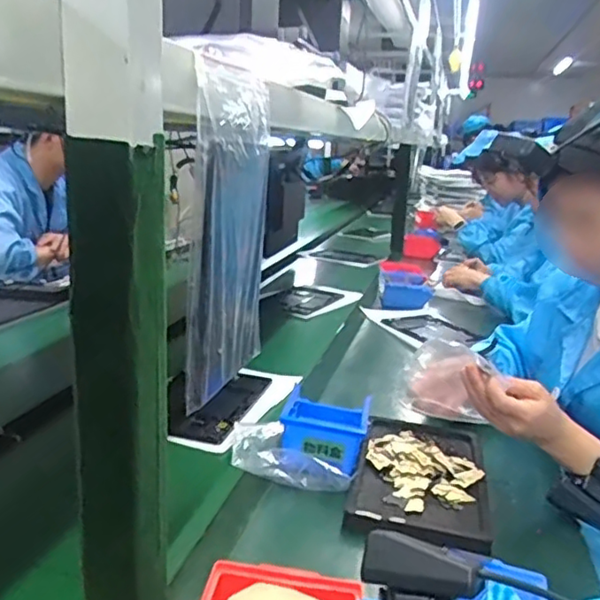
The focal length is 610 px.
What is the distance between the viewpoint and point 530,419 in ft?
2.221

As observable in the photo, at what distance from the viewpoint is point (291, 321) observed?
4.592 feet

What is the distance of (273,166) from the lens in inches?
66.39

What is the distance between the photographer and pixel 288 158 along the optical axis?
167.8cm

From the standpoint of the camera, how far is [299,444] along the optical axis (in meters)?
0.731

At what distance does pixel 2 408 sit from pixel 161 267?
26.48 inches

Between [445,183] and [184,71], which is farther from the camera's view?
[445,183]

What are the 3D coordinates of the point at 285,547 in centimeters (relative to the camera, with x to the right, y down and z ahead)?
(-1.5, 24.8, 61.3)

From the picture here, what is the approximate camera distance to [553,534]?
652mm

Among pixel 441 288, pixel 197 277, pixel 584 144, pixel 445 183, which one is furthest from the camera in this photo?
pixel 445 183

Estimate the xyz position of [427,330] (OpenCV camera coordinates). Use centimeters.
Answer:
(27.8, 6.6, 132.6)

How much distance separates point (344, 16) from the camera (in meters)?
1.737

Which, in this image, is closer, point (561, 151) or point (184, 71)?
point (184, 71)

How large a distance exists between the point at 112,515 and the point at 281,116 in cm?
47.4

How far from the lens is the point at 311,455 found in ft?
2.377

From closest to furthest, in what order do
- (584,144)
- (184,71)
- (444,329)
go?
(184,71) → (584,144) → (444,329)

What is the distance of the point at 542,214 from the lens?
2.709 feet

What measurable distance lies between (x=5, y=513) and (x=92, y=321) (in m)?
0.684

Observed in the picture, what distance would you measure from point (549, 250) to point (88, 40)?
701mm

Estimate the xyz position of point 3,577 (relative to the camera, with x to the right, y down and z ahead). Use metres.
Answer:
(-0.422, 0.394, 0.867)

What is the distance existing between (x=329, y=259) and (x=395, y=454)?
4.412 feet

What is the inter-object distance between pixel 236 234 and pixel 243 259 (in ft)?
0.121

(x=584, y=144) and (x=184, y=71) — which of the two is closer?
(x=184, y=71)
